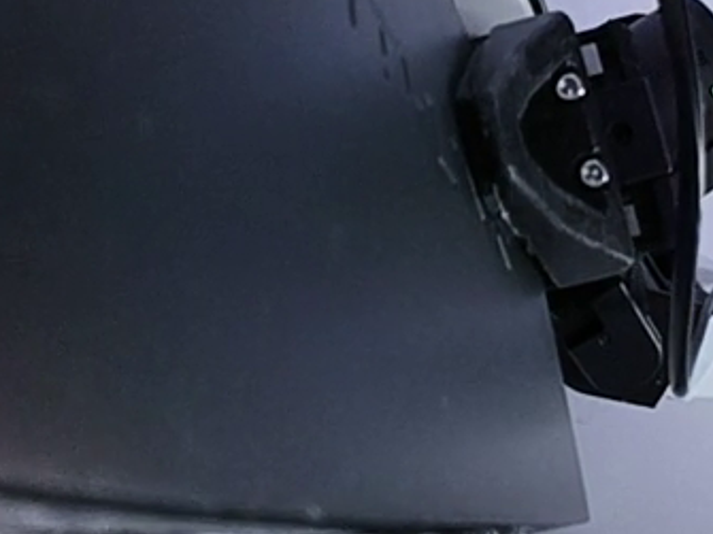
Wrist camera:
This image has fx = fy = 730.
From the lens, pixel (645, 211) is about 18.6 cm away.
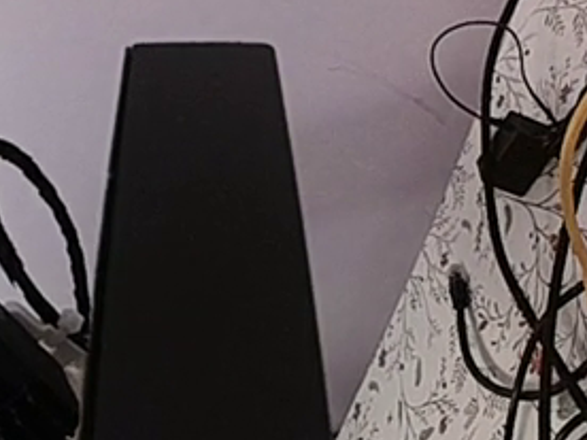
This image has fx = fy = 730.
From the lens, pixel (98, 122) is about 63.5 cm away.
